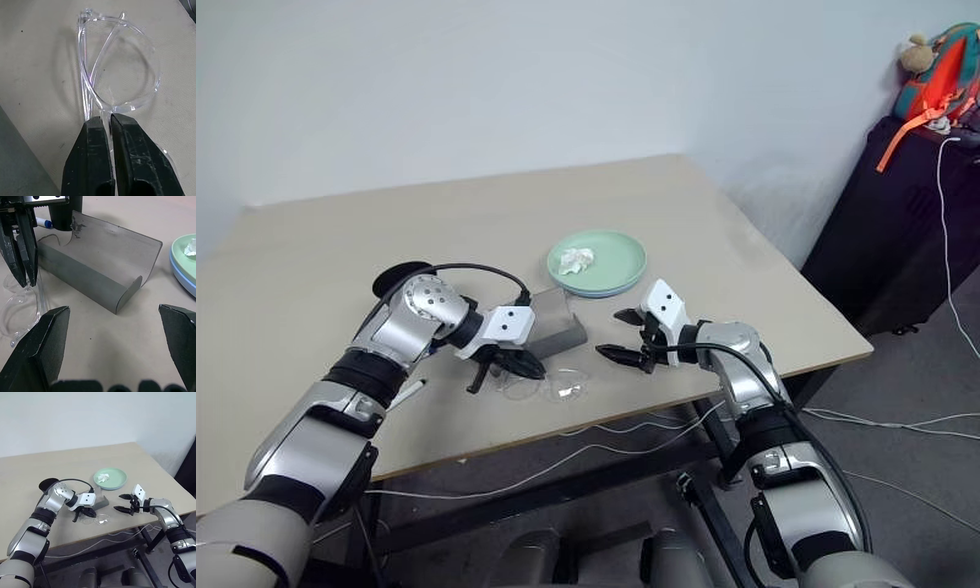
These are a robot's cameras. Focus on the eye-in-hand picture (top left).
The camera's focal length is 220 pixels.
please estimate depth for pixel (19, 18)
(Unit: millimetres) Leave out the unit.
138
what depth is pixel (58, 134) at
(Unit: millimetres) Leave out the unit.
121
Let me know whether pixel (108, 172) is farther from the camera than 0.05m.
Yep.
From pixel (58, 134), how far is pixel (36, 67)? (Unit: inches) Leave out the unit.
1.7
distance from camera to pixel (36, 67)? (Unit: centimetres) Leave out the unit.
13.1
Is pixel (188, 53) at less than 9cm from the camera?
Nope.
